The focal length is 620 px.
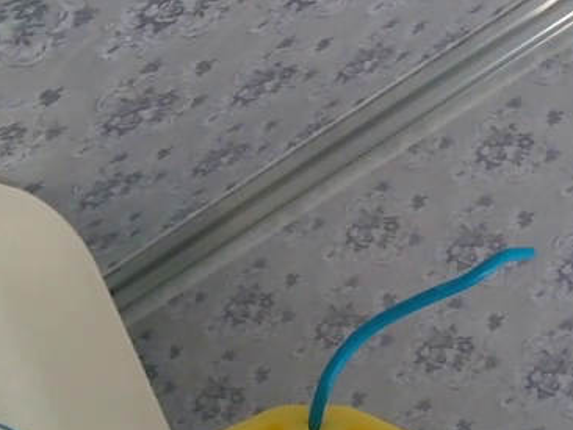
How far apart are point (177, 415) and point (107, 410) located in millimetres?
204

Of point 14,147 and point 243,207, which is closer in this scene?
point 14,147

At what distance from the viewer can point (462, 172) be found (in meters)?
0.51

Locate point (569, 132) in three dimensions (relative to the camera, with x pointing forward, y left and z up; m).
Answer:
(0.489, -0.229, 0.067)

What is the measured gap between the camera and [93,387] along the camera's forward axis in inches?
14.54

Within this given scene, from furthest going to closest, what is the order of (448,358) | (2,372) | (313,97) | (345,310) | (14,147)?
(345,310)
(448,358)
(313,97)
(2,372)
(14,147)

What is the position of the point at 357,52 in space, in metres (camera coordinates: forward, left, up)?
(0.426, -0.050, 0.113)

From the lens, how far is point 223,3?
0.31 m

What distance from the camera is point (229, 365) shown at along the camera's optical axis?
550 mm

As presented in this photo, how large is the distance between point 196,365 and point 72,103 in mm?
307

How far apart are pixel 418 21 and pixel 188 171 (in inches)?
7.82

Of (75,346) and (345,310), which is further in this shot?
(345,310)

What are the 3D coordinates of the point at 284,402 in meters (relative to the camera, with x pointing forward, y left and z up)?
(0.530, 0.002, -0.162)

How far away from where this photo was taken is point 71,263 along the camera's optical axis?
383 millimetres

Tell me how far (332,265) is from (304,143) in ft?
0.35

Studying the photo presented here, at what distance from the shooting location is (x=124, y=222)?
48.6 centimetres

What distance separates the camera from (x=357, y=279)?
526mm

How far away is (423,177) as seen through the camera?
20.50 inches

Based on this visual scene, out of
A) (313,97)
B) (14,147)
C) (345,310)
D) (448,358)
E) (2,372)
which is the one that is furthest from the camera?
(345,310)

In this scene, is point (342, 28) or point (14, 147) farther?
point (342, 28)

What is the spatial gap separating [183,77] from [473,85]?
267 mm

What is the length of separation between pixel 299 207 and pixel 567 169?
0.734 ft

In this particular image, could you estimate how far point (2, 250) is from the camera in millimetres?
371
